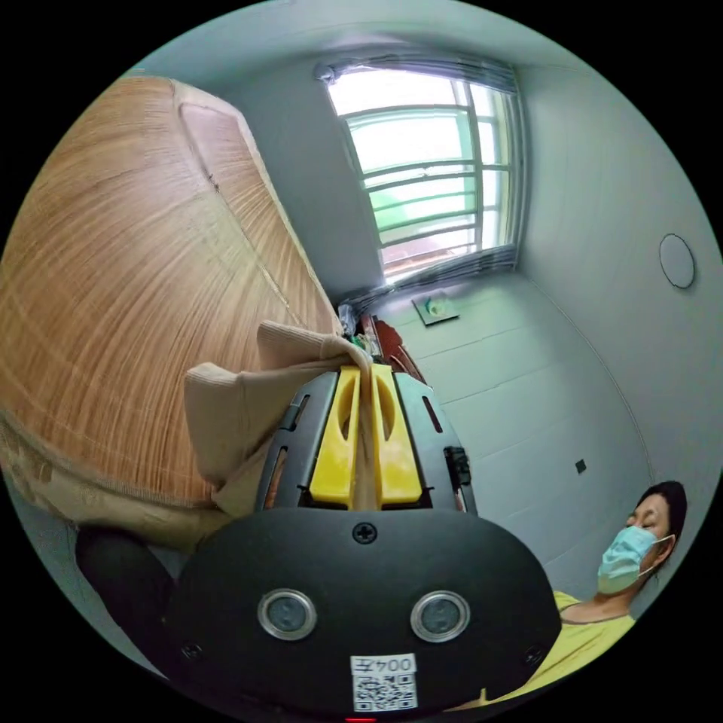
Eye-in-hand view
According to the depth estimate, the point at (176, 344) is 0.40 m from the camera.
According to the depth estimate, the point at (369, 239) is 2.94 m from the camera.
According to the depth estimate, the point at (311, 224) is 2.52 m from the camera.
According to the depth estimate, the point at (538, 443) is 1.96 m from the camera.
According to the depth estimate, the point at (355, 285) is 3.50 m from the camera.
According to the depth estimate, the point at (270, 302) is 1.02 m from the camera.
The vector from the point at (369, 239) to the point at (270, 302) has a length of 2.61 m.
